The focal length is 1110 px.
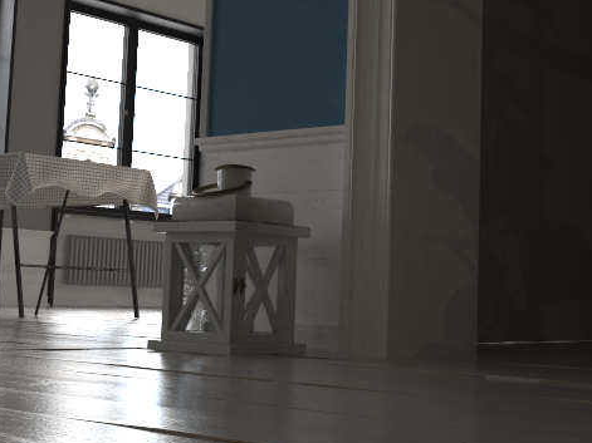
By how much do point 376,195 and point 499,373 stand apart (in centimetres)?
68

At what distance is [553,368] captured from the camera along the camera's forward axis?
259 centimetres

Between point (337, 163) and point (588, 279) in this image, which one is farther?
point (588, 279)

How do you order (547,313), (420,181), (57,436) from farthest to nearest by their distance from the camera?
1. (547,313)
2. (420,181)
3. (57,436)

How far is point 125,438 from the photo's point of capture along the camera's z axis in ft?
3.76

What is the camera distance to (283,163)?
3.05 m

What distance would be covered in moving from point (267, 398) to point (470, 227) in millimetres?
1536

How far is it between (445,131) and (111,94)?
4748 cm

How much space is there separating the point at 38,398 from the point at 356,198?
1.43 meters

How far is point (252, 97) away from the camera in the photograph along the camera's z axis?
124 inches

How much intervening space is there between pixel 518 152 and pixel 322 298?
151 centimetres

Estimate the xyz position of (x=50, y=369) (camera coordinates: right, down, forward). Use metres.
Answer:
(-0.45, 0.27, 2.09)

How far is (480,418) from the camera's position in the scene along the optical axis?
143 cm

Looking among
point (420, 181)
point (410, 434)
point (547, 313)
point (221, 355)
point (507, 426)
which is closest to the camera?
point (410, 434)

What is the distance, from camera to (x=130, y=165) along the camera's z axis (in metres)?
10.0

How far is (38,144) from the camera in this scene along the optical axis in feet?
29.6

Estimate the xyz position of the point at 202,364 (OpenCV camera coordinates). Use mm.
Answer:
(-192, 296, 2333)

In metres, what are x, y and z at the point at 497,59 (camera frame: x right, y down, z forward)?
(0.74, -0.60, 4.04)

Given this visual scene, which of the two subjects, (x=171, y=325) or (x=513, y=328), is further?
(x=513, y=328)

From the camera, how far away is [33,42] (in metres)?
9.00

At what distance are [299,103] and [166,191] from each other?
49.1 meters

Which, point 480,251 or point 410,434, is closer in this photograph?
point 410,434

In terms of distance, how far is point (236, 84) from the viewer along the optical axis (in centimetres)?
320
